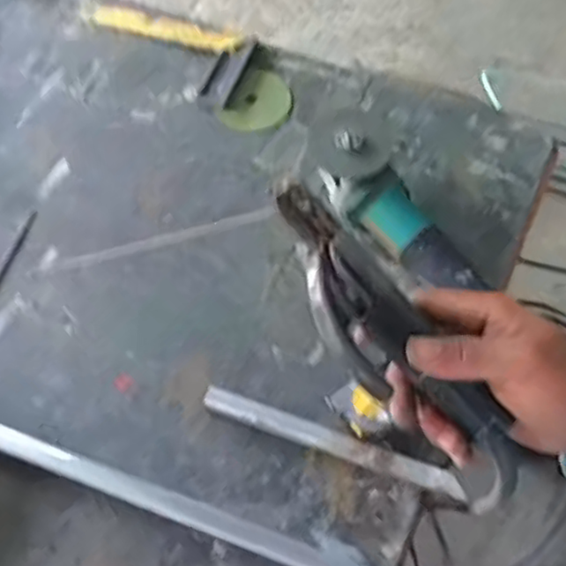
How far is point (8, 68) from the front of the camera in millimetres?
948

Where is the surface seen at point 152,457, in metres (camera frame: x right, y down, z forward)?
(-0.134, 0.178, 0.708)

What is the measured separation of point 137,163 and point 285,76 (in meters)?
0.24

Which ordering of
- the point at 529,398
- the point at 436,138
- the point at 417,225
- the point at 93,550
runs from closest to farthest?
the point at 529,398
the point at 93,550
the point at 417,225
the point at 436,138

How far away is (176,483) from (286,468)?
111mm

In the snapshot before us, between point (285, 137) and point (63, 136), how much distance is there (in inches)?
11.30

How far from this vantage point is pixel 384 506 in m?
0.69

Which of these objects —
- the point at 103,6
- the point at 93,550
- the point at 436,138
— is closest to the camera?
the point at 93,550

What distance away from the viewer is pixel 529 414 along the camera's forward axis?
38.1cm

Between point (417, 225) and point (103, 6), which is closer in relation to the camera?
point (417, 225)

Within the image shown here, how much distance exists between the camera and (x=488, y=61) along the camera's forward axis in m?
2.03

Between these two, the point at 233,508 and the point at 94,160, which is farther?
the point at 94,160

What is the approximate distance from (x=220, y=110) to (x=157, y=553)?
53.6cm

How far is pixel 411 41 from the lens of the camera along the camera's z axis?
188.8 cm

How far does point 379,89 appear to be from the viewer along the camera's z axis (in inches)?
35.97

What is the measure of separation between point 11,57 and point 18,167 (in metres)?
0.19

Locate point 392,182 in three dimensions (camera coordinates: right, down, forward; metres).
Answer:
(0.122, -0.112, 0.771)

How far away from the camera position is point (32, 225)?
2.765ft

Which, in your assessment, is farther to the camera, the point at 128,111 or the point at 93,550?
the point at 128,111

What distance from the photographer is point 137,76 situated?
0.94 metres

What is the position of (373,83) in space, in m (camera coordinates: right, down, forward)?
(0.119, -0.264, 0.919)

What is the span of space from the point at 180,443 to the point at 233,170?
0.34 m

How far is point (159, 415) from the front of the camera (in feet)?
2.40
